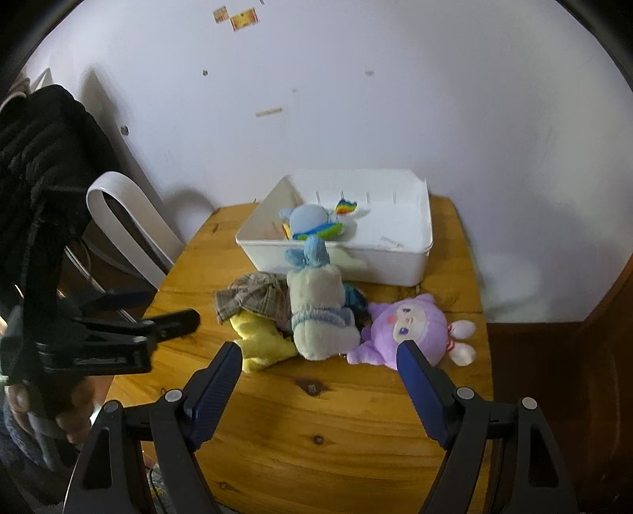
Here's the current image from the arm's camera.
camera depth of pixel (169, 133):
51.8 cm
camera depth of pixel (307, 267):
29.8 cm
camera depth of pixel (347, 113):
43.1 cm
